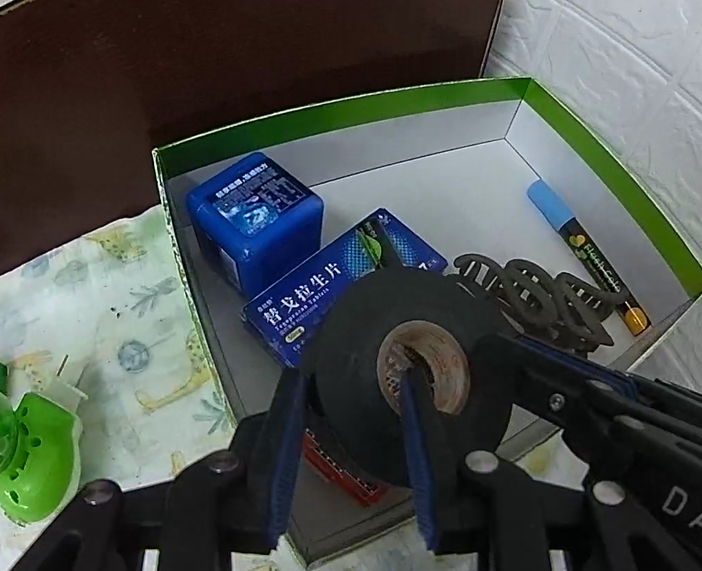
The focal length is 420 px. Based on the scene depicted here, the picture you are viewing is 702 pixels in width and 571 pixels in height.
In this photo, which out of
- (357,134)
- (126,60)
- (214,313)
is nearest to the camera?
(126,60)

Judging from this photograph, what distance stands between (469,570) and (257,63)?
284 millimetres

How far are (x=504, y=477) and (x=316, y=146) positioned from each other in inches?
8.82

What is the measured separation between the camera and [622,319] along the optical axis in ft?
0.814

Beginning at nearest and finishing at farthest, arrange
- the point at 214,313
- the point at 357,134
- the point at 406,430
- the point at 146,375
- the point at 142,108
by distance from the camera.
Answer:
the point at 406,430 < the point at 142,108 < the point at 146,375 < the point at 214,313 < the point at 357,134

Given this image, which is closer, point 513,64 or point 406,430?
point 406,430

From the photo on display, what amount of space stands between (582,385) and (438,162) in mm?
239

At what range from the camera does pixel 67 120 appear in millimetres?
163

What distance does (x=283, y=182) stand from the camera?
0.208 meters

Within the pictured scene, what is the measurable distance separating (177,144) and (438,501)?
203 millimetres

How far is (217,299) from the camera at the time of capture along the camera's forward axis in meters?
0.230

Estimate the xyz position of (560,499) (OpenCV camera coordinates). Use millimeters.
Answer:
(39, 41, 65)

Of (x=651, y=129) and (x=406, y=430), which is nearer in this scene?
(x=406, y=430)

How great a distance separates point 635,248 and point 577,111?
10.8 centimetres

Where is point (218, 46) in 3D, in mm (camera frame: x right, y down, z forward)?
(-68, -120, 181)

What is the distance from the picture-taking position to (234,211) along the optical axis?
19.6 cm

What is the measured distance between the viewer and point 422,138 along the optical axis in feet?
0.947

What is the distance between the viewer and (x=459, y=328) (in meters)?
0.132

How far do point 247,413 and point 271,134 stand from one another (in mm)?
152

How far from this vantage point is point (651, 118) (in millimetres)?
207

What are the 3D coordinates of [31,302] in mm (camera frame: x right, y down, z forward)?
(-202, 12, 210)

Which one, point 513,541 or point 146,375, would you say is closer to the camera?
point 513,541

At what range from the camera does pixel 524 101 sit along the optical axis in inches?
11.53
